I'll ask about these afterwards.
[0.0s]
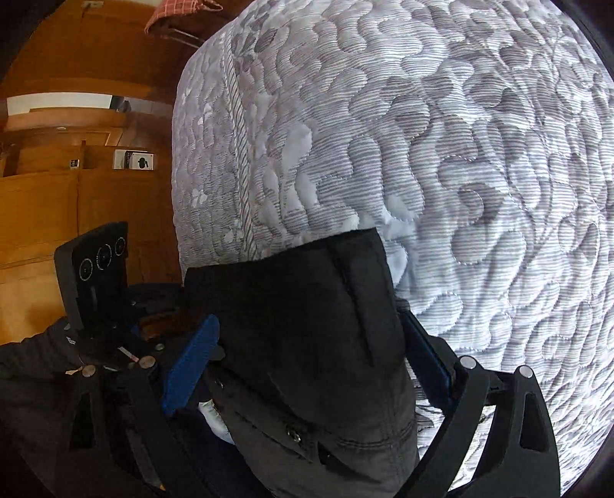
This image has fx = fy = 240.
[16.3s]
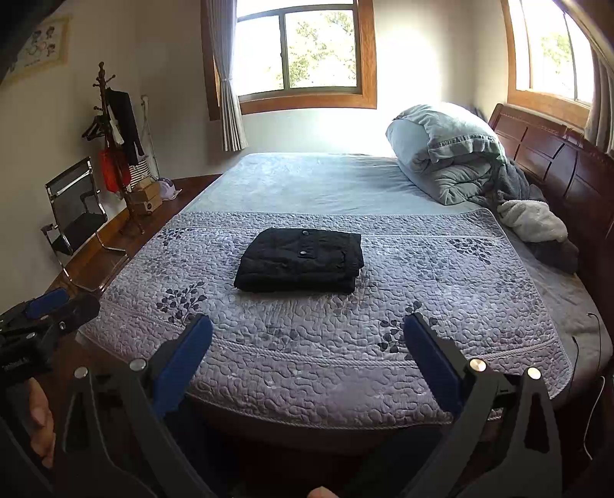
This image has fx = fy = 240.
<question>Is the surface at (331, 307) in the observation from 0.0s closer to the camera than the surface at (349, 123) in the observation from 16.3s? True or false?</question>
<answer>True.</answer>
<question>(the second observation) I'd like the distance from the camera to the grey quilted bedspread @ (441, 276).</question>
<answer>66.1 centimetres.</answer>
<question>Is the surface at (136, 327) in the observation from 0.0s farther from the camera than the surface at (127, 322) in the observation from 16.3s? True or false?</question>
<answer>False.</answer>
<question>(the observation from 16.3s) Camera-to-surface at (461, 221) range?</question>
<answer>87.8 centimetres.</answer>
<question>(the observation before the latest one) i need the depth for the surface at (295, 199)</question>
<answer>15.1 centimetres.</answer>
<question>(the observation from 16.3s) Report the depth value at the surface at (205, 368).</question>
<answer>48.0 centimetres.</answer>
